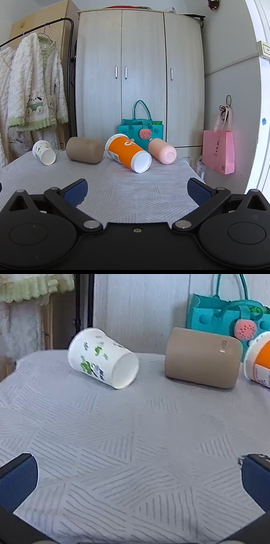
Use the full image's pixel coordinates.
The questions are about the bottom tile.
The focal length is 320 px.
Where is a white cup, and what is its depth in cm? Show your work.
Position in the image: (103, 363)
Edge pixels: (71, 342), (137, 374)
Span in the image = √((137 - 71)² + (374 - 342)²) = 73 px
Real span ≈ 10.4 cm
Distance from the camera = focal length · real span / span in the image = 320 · 10.4 / 73 = 45.6 cm
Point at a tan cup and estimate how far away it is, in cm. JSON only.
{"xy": [201, 362], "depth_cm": 43.5}
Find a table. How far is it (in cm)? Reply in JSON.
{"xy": [175, 460], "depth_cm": 28.6}
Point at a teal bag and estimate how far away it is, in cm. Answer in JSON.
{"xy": [230, 319], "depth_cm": 95.6}
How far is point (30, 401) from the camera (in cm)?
37.3
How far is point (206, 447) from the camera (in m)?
0.309
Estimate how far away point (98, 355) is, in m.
0.420
